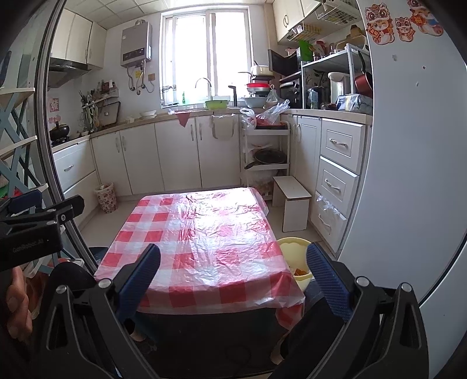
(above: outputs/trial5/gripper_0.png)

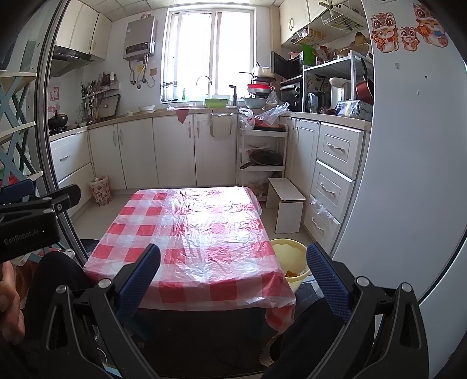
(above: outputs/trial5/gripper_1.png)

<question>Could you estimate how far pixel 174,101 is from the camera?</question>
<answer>around 177 centimeters</answer>
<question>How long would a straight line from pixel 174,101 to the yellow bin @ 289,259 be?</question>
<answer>around 193 centimeters</answer>
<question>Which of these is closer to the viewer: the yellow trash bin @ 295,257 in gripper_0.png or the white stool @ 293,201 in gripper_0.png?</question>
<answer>the yellow trash bin</answer>
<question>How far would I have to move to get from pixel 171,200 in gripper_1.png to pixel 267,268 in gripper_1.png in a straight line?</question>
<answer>around 45 centimeters</answer>
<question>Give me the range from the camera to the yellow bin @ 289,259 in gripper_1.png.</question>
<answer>around 73 centimeters</answer>
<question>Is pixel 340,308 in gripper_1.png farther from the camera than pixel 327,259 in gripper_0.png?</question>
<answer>no</answer>
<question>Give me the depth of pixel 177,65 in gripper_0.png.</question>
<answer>around 162 centimeters</answer>
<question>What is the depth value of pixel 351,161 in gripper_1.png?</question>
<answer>around 64 centimeters</answer>
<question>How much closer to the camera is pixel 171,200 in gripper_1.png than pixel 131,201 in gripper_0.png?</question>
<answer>97 centimeters</answer>
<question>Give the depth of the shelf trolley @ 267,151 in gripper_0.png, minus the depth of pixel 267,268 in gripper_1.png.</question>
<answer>108 centimeters</answer>
